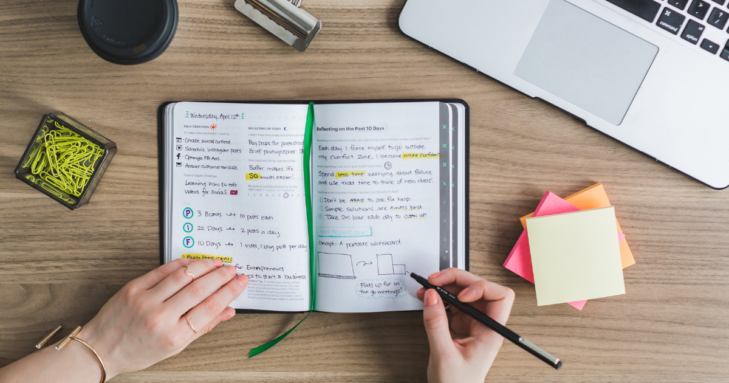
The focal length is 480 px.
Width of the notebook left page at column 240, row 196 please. around 12.5cm
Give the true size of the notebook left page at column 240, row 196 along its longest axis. around 18.9cm
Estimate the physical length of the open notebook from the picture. around 26.5cm
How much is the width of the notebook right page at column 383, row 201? around 13.1cm
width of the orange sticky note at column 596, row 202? around 7.7cm
